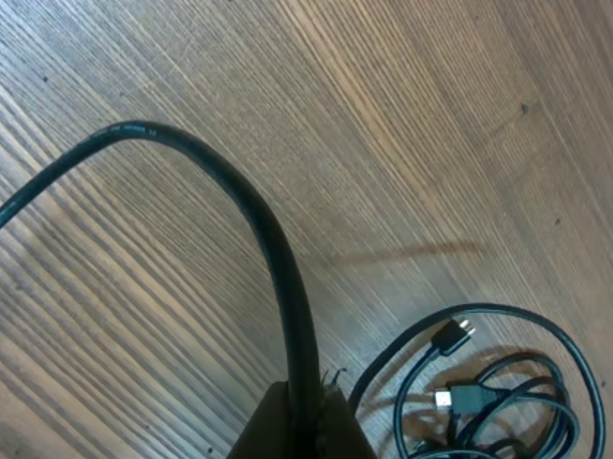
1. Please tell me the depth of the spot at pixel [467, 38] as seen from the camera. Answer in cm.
26.1 cm
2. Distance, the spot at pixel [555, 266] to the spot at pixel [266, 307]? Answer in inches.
7.9 in
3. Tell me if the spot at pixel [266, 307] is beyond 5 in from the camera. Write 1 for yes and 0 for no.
1
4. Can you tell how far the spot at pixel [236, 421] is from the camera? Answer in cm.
28.8 cm
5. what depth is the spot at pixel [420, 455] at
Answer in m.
0.322 m
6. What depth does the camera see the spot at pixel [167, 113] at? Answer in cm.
23.0 cm
